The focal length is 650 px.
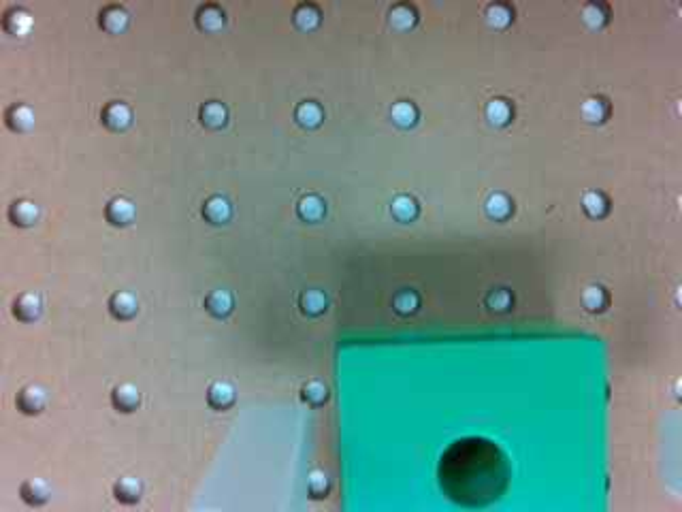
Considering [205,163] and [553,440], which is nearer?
[553,440]

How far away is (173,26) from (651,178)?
0.431ft

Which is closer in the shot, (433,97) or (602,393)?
(602,393)

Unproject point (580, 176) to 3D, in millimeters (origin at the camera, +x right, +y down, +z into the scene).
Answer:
(63, -21, 174)

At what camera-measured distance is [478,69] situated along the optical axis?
17.2 cm

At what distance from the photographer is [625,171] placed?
0.572ft

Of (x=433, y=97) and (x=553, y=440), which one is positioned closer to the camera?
(x=553, y=440)

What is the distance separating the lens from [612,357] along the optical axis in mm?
177

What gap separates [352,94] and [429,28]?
0.026m

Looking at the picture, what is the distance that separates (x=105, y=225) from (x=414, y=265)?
3.25 inches

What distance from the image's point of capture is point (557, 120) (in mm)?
173

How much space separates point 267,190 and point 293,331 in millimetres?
38

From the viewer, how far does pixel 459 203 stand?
17.4 centimetres

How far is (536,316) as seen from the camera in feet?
0.578

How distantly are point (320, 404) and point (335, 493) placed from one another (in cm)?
2.5

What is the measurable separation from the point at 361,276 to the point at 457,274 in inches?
1.01

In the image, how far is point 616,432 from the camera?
17.8 cm

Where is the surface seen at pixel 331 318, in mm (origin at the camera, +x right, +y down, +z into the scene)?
(-3, 17, 175)

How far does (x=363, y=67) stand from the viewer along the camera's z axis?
6.78 inches

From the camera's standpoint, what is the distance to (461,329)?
16.6cm

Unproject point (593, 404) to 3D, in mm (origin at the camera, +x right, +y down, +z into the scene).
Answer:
(55, 33, 146)
